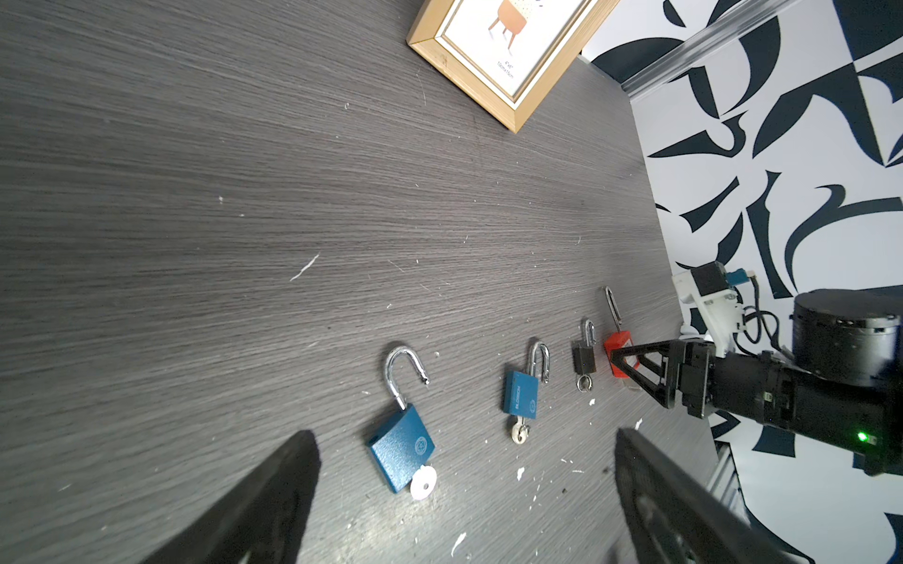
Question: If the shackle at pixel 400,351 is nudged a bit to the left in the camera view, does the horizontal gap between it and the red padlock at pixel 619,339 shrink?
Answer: No.

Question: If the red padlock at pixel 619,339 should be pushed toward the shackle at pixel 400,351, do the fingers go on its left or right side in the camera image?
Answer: Right.

